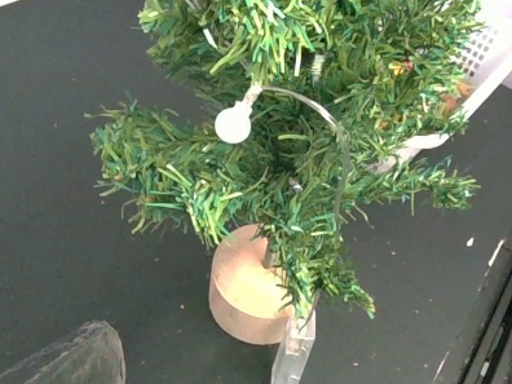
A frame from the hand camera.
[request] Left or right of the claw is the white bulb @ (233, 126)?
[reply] Left!
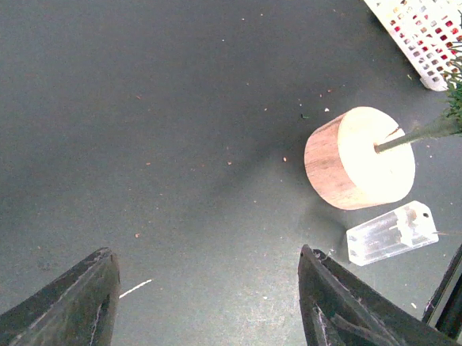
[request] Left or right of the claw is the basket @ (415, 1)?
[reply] Right!
